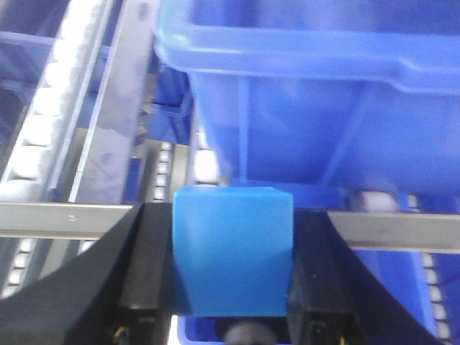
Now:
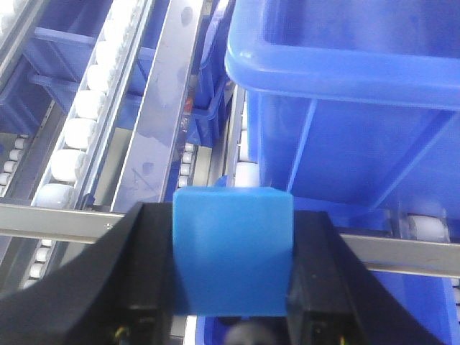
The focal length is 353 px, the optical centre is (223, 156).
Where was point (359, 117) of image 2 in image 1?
[291, 95]
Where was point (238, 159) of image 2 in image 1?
[198, 147]
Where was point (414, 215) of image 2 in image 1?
[365, 192]
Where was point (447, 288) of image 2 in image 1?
[418, 266]
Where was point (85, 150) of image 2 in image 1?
[48, 146]
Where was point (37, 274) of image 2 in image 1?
[17, 280]
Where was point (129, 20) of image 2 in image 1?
[89, 18]
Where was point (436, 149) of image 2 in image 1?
[365, 122]
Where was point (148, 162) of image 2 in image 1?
[107, 153]
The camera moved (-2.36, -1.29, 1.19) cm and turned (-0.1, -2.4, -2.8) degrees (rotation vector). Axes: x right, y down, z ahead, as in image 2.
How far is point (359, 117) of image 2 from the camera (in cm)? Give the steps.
In image 1: (291, 95)
Lens distortion: small
Corrected for the turn = (291, 95) rotated by (0.1, 2.4, 2.8) degrees = (309, 98)
Disparity in x = 309 - 359 = -50 px
Pixels from centre = 309 - 223 = 86 px
Depth = (focal length × move right - pixels from centre × move ahead) / disparity = (353 × (-2.36) - 86 × 1.19) / (-50) = (-833.08 - 102.34) / (-50) = -935.42 / (-50) = 18.7 cm
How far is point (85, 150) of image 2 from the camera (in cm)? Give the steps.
In image 1: (48, 146)
Lens distortion: small
Corrected for the turn = (48, 146) rotated by (0.1, 2.4, 2.8) degrees = (67, 138)
Disparity in x = 67 - 85 = -18 px
Pixels from centre = 67 - 223 = -156 px
Depth = (focal length × move right - pixels from centre × move ahead) / disparity = (353 × (-2.36) - (-156) × 1.19) / (-18) = (-833.08 - (-185.64)) / (-18) = -647.44 / (-18) = 36.0 cm
